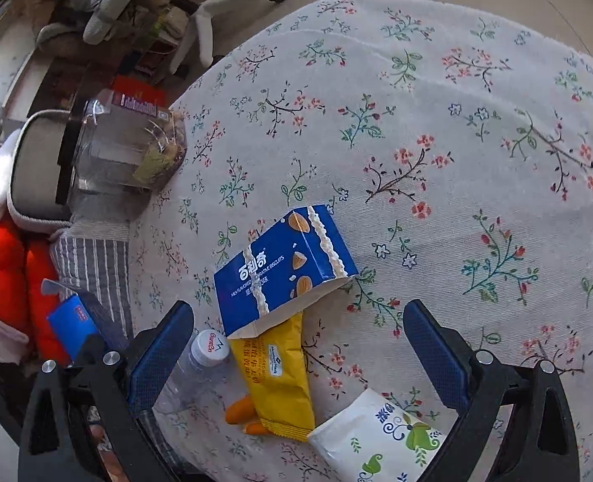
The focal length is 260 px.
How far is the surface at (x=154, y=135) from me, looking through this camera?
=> 0.266 metres
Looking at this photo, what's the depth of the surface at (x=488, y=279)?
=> 0.110 metres
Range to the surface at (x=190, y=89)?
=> 0.306 metres
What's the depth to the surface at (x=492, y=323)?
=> 0.105 metres
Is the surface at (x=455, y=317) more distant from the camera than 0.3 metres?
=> No
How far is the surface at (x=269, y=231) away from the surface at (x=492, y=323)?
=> 0.150 metres
